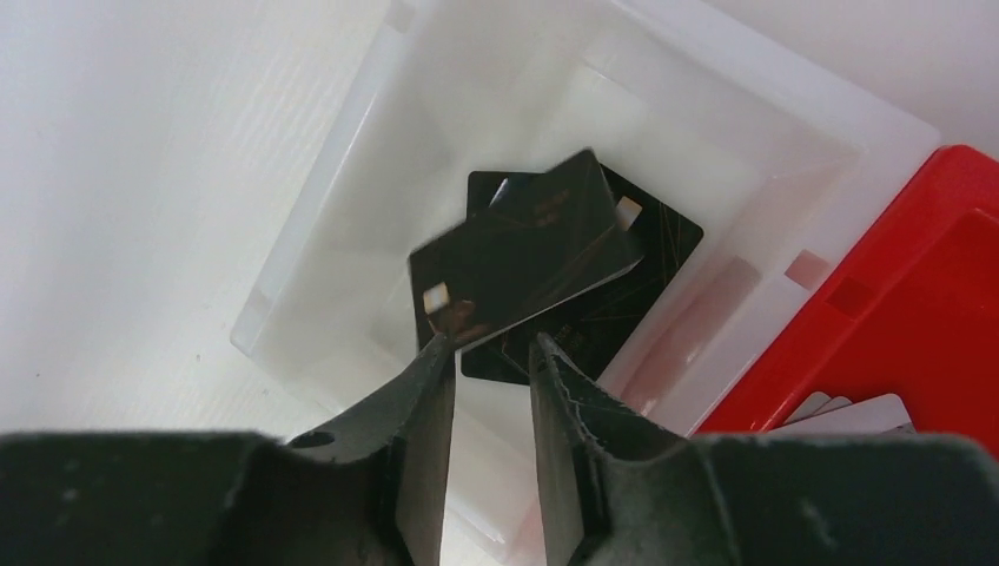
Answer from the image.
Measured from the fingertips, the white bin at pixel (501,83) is 100 mm away.
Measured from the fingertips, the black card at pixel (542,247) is 39 mm away.
